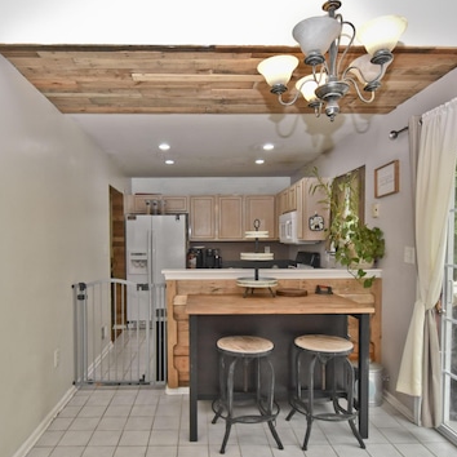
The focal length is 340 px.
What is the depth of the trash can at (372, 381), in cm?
271.9
